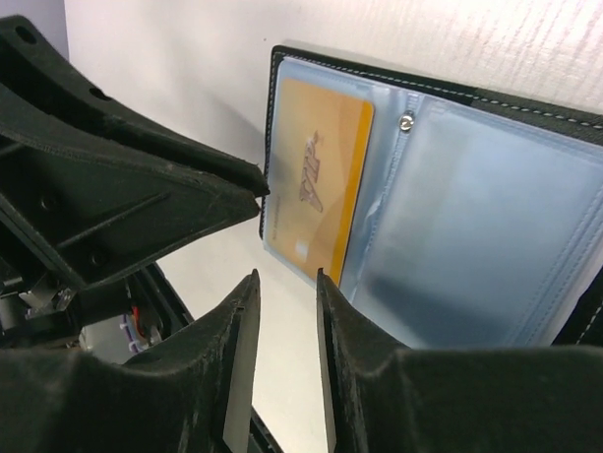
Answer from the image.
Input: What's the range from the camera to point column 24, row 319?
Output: 14.2 inches.
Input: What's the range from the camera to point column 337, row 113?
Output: 5.9 inches.
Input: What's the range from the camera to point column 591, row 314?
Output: 4.0 inches.
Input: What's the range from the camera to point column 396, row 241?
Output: 5.7 inches.
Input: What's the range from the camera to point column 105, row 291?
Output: 16.8 inches.
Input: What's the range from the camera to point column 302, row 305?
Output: 8.4 inches.
